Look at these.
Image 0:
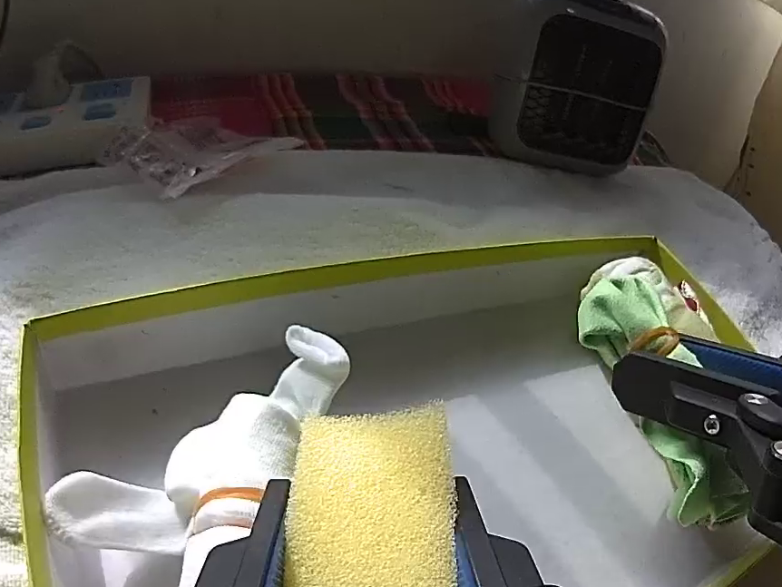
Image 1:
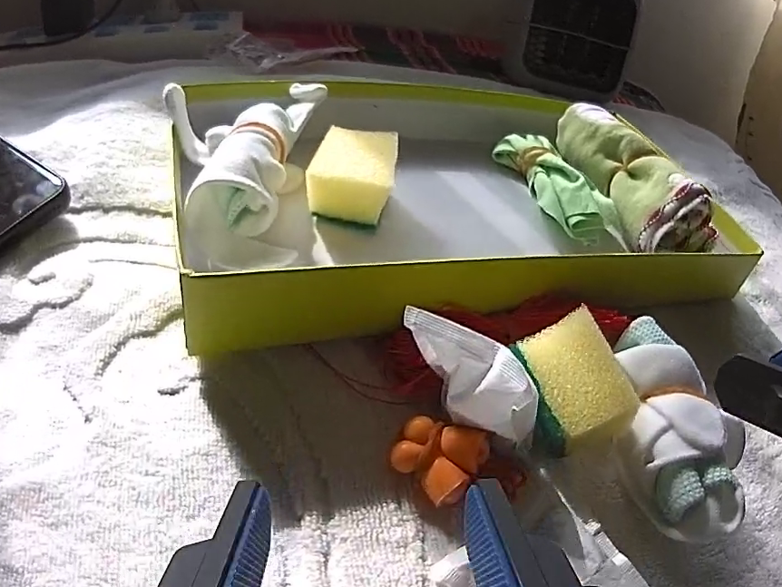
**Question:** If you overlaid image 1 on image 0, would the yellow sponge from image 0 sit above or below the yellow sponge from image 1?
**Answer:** Below

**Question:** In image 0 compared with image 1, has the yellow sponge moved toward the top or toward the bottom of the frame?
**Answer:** Toward the bottom

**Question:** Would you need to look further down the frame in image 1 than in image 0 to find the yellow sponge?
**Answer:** No

